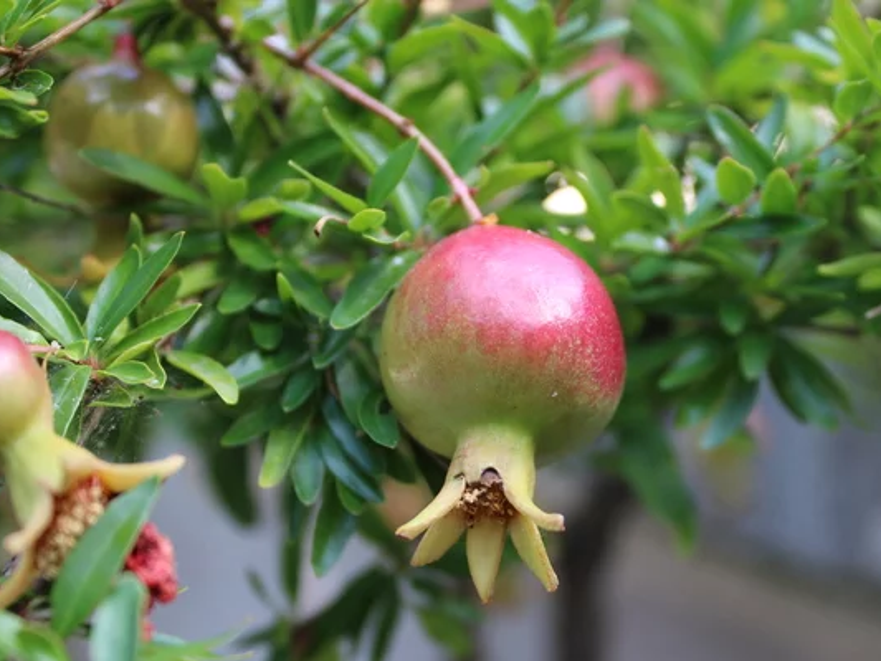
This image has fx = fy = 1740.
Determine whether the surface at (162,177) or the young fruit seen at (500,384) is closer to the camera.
The young fruit seen at (500,384)
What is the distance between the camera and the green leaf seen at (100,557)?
12.5 inches
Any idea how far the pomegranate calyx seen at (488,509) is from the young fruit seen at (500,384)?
1.2 inches
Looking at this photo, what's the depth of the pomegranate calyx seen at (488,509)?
14.4 inches
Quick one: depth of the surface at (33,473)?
12.9 inches
